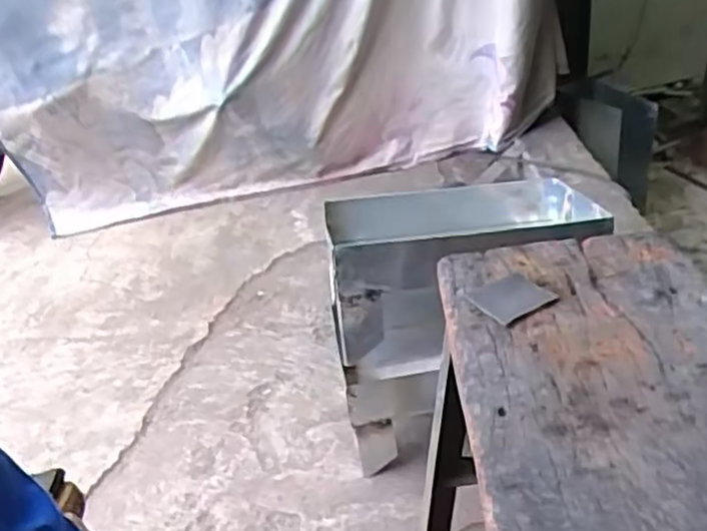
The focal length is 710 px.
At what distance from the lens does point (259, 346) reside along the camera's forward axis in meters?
1.335

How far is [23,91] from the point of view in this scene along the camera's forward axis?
1620 millimetres

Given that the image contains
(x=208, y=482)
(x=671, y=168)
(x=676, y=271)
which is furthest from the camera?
(x=671, y=168)

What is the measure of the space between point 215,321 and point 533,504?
102.6cm

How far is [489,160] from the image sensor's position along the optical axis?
66.34 inches

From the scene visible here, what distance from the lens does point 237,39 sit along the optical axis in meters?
1.530

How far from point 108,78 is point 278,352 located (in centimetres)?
79.0

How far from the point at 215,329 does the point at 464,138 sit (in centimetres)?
80.1

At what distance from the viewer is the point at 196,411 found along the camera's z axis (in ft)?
3.961

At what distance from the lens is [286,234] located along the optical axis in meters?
1.673

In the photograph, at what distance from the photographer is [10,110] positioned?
163.7 cm

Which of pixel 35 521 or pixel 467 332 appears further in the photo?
pixel 467 332

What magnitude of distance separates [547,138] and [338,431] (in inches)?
33.17

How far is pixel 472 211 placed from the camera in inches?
47.33

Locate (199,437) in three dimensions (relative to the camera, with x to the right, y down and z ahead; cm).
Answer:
(-24.9, 27.9, 115.2)

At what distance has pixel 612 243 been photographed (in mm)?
731

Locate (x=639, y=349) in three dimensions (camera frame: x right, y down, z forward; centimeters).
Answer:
(24.2, 7.1, 60.0)

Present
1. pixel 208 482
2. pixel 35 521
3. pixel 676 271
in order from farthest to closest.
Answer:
pixel 208 482 → pixel 676 271 → pixel 35 521

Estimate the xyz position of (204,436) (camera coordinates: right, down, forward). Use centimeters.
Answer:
(-24.4, 28.0, 116.3)

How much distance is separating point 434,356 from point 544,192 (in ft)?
1.034

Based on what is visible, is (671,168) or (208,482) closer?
(208,482)

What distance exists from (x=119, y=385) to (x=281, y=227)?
1.837 ft

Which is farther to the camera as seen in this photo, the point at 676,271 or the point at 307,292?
the point at 307,292
